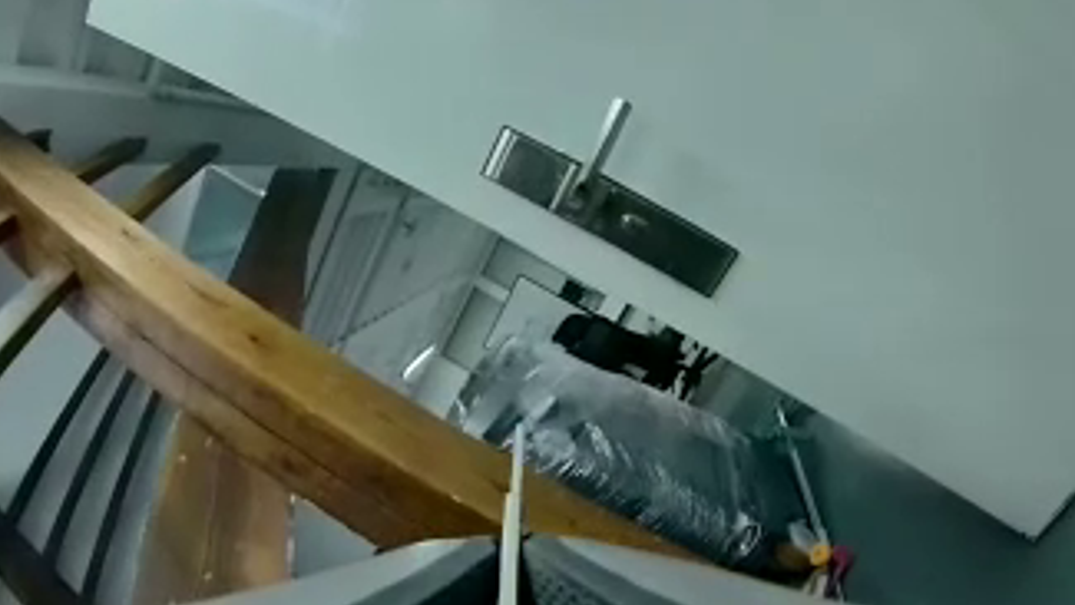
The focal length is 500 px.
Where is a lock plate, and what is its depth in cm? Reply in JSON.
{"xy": [610, 213], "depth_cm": 62.6}
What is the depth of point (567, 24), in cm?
57.1
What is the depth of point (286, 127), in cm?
205.0
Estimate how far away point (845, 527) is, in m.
1.145
